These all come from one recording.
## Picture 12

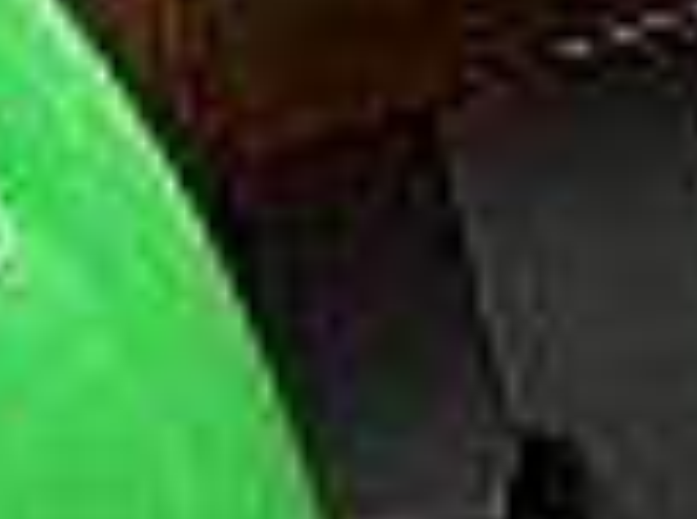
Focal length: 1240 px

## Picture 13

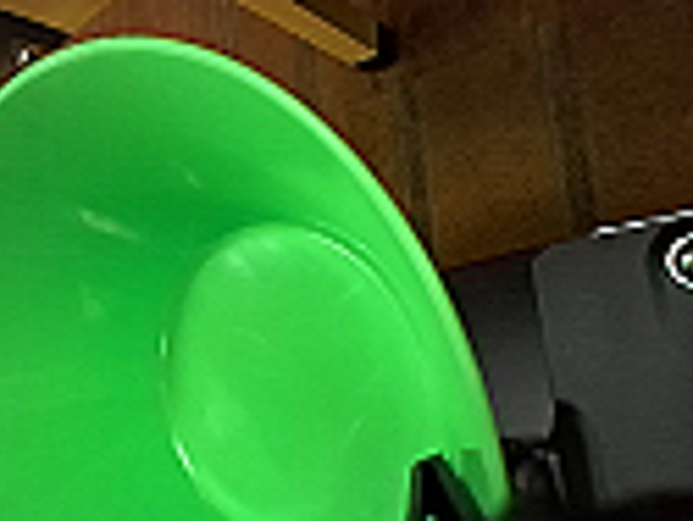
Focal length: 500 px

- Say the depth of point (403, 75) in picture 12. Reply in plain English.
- I'd estimate 98.8 centimetres.
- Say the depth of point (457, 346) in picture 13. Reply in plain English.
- Roughly 11.4 centimetres from the viewpoint.
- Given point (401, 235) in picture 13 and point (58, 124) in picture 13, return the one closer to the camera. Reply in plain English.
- Point (401, 235) in picture 13.
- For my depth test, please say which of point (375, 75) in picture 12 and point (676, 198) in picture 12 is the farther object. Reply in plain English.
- That would be point (375, 75) in picture 12.
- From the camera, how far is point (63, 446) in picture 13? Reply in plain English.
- Depth: 19.4 centimetres.
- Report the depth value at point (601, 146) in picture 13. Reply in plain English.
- Looks like 79.1 centimetres.
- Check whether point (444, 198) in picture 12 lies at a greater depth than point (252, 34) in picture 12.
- no
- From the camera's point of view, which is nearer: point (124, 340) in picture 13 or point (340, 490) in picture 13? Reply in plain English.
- Closer: point (340, 490) in picture 13
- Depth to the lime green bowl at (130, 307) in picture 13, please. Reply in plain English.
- Somewhere near 20.3 centimetres.
